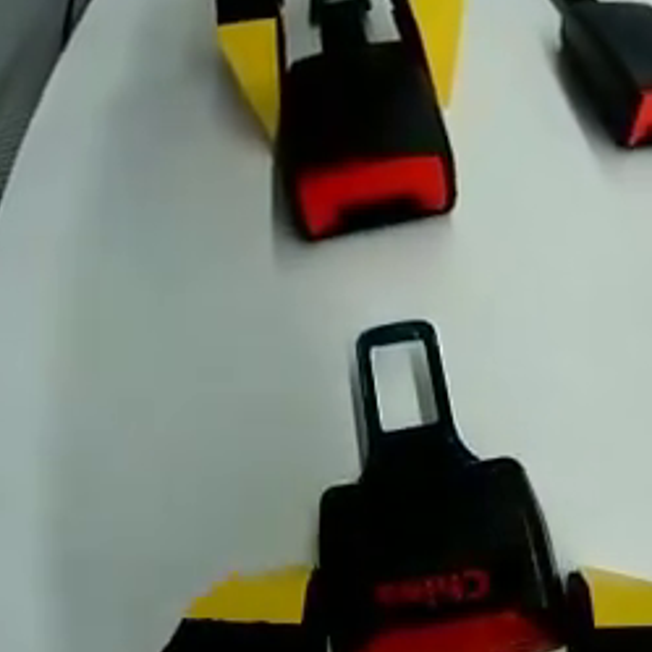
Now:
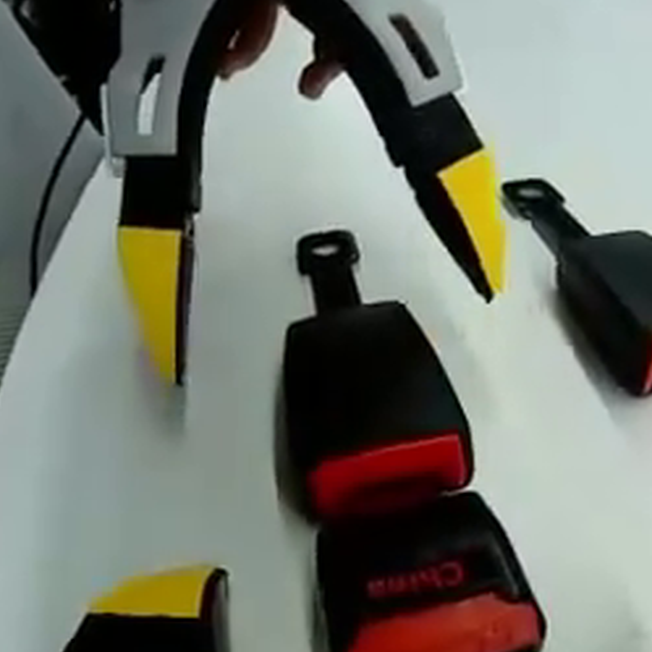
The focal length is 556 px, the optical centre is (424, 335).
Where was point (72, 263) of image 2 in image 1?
[97, 36]
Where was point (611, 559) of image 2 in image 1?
[575, 287]
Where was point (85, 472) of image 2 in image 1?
[98, 205]
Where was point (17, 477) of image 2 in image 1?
[36, 221]
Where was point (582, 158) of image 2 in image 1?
out of view
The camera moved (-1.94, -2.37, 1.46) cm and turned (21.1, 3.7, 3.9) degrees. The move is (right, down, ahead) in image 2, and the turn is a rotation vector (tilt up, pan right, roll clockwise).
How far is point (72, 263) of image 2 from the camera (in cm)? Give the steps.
Match in image 1: (97, 36)
Lens distortion: too large to triangulate
Estimated depth ≈ 28.9 cm
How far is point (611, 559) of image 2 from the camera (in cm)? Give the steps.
Match in image 1: (575, 287)
Lens distortion: too large to triangulate
Estimated depth ≈ 15.4 cm
